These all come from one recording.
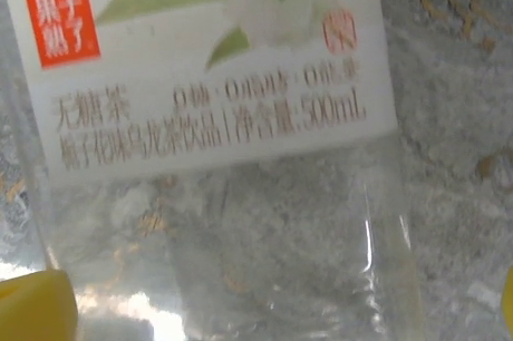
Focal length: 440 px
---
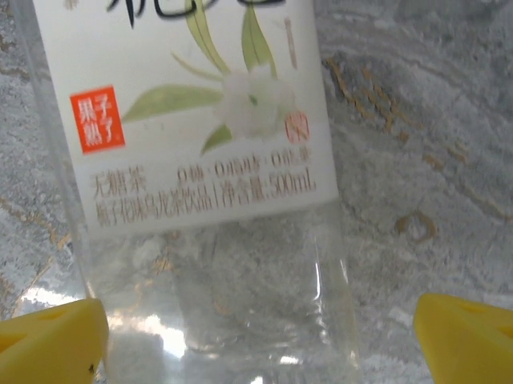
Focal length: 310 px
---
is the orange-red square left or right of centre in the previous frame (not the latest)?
Left.
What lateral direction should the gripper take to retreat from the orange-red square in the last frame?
Right.
